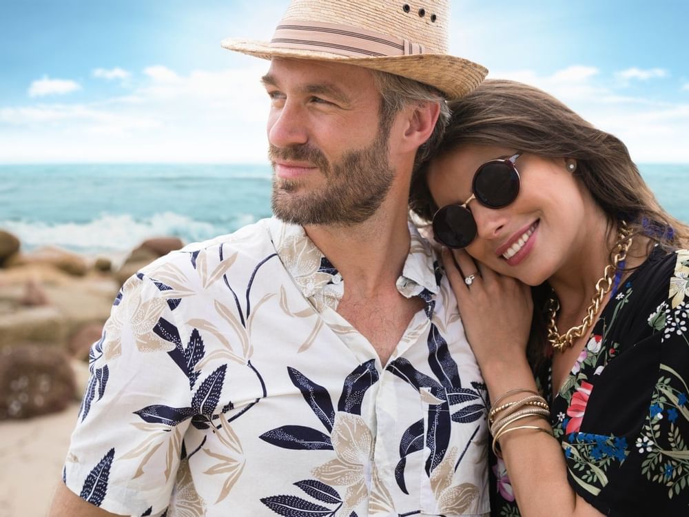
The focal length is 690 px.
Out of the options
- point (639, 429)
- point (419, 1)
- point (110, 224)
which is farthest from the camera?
point (110, 224)

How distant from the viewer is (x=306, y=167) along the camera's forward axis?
6.74ft

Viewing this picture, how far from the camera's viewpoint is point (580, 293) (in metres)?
2.22

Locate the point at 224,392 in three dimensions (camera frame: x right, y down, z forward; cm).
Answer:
(-32, 35, 184)

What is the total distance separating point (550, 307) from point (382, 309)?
613 mm

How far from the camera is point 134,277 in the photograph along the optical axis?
1.90 metres

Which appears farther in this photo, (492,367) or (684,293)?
(492,367)

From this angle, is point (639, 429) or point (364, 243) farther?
point (364, 243)

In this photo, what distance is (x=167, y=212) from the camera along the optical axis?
1806 cm

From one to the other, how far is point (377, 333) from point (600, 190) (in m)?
0.86

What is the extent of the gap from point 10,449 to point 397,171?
619 cm

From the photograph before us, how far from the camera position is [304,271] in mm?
2047

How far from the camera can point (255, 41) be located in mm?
2223

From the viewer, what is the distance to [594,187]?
2229 millimetres

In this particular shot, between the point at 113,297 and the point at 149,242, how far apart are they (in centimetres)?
107

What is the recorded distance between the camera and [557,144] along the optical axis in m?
2.16

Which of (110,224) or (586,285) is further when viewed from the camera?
(110,224)

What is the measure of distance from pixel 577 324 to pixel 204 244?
116 centimetres

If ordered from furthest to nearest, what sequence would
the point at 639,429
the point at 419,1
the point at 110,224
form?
the point at 110,224 → the point at 419,1 → the point at 639,429

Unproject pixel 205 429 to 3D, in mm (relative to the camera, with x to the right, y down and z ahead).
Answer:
(-373, 461, 1867)

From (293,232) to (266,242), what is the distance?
10cm

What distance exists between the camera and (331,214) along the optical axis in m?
2.09

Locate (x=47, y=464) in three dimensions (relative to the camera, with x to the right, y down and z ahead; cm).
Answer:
(-287, 200, 671)
